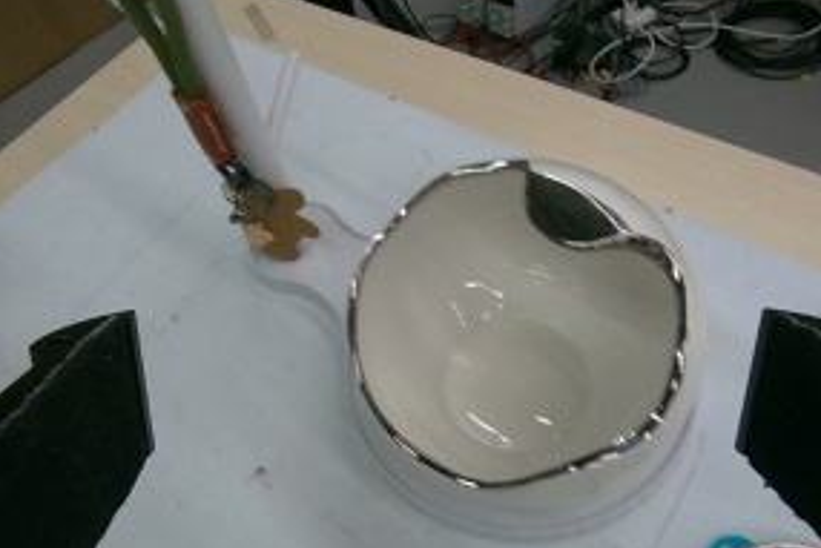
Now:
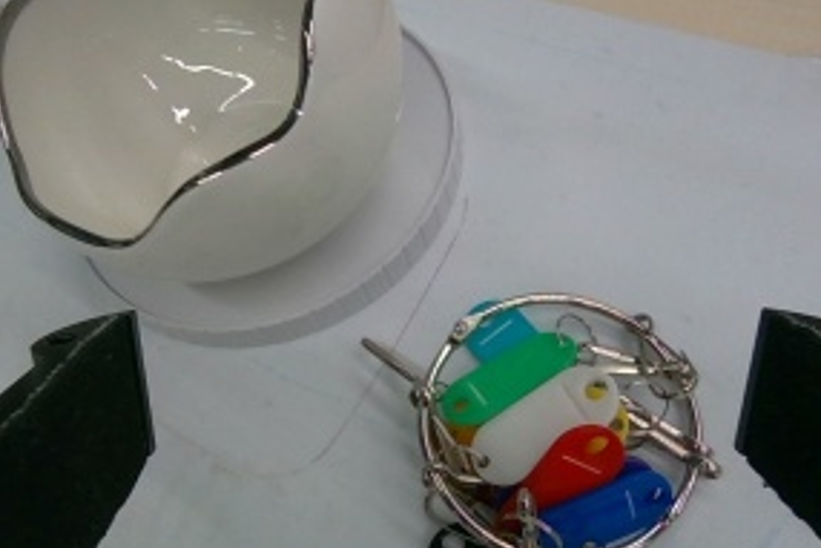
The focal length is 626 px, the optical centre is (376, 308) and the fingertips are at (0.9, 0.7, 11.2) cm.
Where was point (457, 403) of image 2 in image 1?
out of view
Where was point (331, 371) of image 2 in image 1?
out of view
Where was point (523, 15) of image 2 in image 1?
[742, 258]
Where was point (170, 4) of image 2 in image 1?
[473, 242]
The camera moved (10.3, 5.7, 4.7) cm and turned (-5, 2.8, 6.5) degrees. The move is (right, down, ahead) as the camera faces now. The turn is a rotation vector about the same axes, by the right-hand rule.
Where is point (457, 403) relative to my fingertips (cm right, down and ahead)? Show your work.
In image 1: out of view, so can't triangulate
Depth by eye ≈ 20.1 cm
Right of the camera = (x - centre x) * depth / focal length = (457 - 376) * 20.1 / 626 = 2.6 cm
Down from the camera = (y - centre y) * depth / focal length = (403 - 308) * 20.1 / 626 = 3.1 cm
Offset = (right, down, depth) - fingertips = (2.6, 3.1, 20.1) - (0.9, 0.7, 11.2) = (1.7, 2.4, 8.9) cm
Between the fingers? no
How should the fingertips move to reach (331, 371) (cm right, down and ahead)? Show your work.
In image 1: out of view, so can't triangulate
Depth by eye ≈ 22.7 cm
Right of the camera = (x - centre x) * depth / focal length = (331 - 376) * 22.7 / 626 = -1.6 cm
Down from the camera = (y - centre y) * depth / focal length = (371 - 308) * 22.7 / 626 = 2.3 cm
Offset = (right, down, depth) - fingertips = (-1.6, 2.3, 22.7) - (0.9, 0.7, 11.2) = (-2.5, 1.6, 11.5) cm
Between the fingers? no
